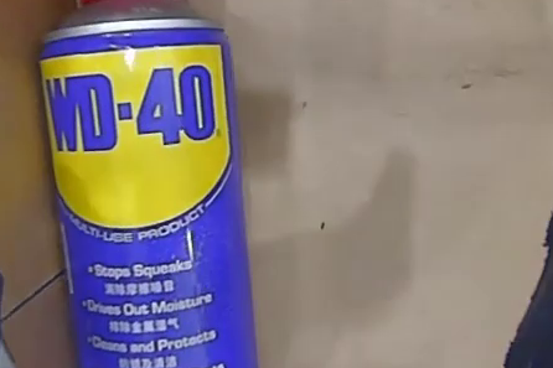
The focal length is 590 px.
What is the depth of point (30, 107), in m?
0.194
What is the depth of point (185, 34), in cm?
18.2
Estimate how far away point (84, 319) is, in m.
0.198
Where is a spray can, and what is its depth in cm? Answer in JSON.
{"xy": [140, 114], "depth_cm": 18.0}
